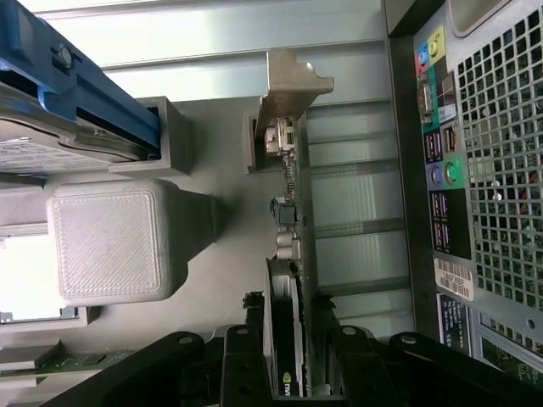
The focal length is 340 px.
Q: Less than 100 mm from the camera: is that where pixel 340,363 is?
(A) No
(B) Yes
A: (B)
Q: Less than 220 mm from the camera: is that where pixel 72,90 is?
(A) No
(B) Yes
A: (B)
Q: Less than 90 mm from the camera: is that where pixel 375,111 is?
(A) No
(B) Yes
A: (A)
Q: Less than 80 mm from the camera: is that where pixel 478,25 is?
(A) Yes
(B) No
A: (B)
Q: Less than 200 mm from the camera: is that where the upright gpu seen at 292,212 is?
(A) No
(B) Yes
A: (B)
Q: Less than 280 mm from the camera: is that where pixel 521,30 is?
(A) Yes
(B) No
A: (A)
